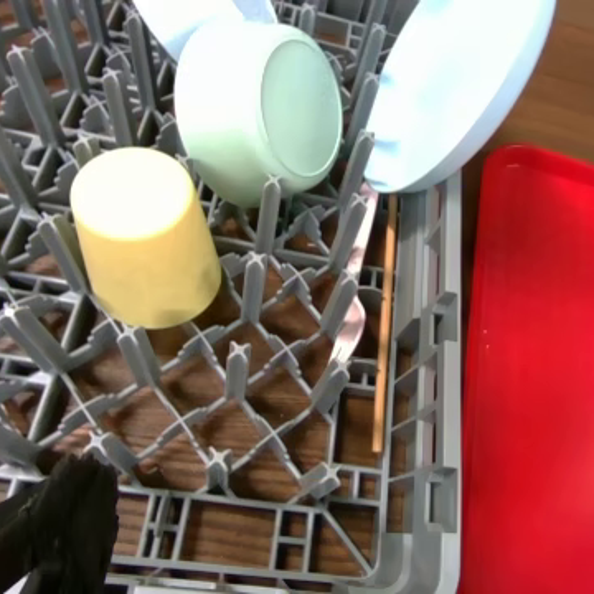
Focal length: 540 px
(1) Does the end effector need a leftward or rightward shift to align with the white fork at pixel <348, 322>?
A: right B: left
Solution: B
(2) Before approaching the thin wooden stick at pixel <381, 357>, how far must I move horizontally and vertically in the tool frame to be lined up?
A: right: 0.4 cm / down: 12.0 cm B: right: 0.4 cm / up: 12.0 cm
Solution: A
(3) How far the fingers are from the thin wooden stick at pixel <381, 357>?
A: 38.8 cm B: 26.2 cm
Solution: B
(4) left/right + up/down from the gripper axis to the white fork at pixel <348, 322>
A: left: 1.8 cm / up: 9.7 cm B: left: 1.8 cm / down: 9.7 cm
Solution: B
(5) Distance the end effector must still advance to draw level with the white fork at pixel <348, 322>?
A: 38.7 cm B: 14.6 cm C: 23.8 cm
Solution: C
